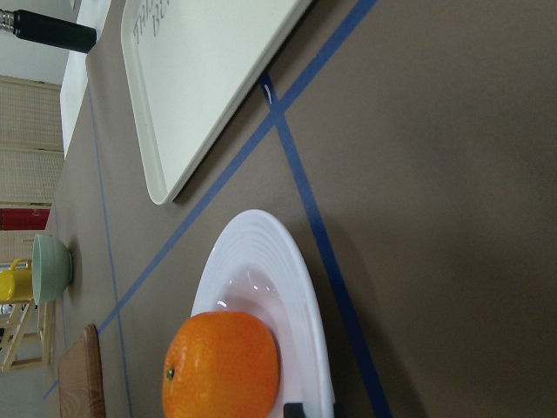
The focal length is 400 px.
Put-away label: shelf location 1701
What is the distance between the camera and the plate located at (x=287, y=271)?
=> 17.3 centimeters
Who is nearer to the camera, the surface at (x=65, y=270) or the surface at (x=403, y=35)?
=> the surface at (x=403, y=35)
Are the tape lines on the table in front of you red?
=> No, they're blue
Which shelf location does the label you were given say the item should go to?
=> Shelf location 1701
Depth reading at the orange located at (x=222, y=364)?
=> 18.3 centimeters
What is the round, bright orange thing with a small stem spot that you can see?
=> An orange
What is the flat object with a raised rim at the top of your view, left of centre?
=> A white tray
